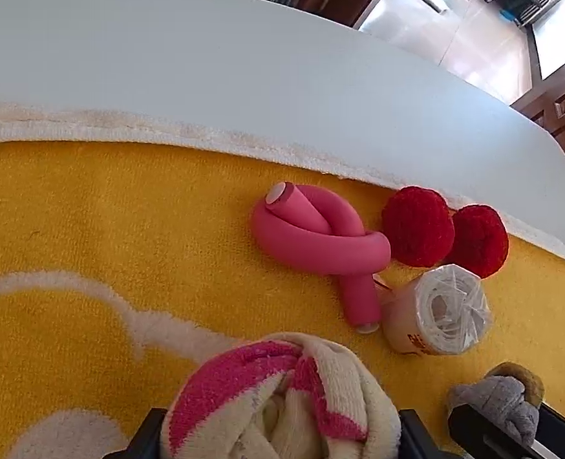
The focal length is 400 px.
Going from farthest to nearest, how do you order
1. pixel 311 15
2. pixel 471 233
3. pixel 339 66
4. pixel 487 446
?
1. pixel 311 15
2. pixel 339 66
3. pixel 471 233
4. pixel 487 446

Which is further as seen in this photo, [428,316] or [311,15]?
[311,15]

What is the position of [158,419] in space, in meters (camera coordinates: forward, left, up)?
(0.098, 0.035, -0.052)

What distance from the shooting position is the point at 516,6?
330.0 centimetres

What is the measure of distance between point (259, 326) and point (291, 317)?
1.5 centimetres

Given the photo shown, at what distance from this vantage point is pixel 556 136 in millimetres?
1029

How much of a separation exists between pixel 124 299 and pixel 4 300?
1.94 inches

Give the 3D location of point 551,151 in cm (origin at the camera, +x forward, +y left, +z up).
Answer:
(39.6, -31.9, 11.1)

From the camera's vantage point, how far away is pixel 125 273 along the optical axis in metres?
0.15

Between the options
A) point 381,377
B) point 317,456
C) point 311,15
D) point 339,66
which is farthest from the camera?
point 311,15

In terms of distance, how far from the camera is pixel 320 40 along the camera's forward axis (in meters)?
0.29

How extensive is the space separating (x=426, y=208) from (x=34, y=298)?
17.7 centimetres

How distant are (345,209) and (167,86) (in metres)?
0.12

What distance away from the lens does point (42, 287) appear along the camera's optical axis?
0.430ft

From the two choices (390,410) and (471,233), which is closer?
(390,410)

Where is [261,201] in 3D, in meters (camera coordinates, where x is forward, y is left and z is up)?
(0.173, 0.009, 0.012)

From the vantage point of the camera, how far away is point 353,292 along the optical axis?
0.17 m

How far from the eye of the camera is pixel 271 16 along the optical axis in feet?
0.94

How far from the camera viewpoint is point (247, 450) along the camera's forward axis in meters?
0.08

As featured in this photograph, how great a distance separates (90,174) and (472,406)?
0.665 feet

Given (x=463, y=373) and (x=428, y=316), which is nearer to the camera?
(x=428, y=316)

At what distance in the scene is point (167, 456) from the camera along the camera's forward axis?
8.5cm

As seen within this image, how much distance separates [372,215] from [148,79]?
144 mm
